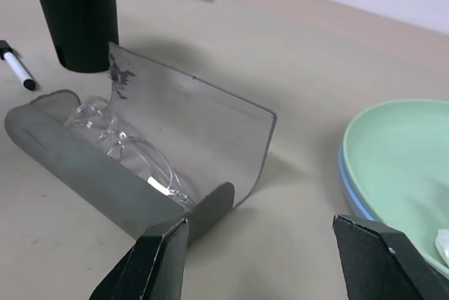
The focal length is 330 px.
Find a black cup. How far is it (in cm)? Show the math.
Position in the image: (80, 30)
Edge pixels: (50, 32), (118, 32)
Size in the image = 118 - 50 = 68 px
Real size ~ 5.5 cm
Distance from the camera = focal length * real size / size in the image = 330 * 5.5 / 68 = 26.7 cm
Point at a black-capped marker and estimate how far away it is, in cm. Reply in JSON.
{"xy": [17, 67], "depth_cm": 27.6}
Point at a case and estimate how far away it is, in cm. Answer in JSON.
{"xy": [85, 172], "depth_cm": 17.0}
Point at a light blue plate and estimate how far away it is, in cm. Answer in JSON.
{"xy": [348, 189], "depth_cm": 18.2}
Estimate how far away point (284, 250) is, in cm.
18.3
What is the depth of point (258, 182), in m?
0.217
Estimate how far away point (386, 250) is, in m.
0.073
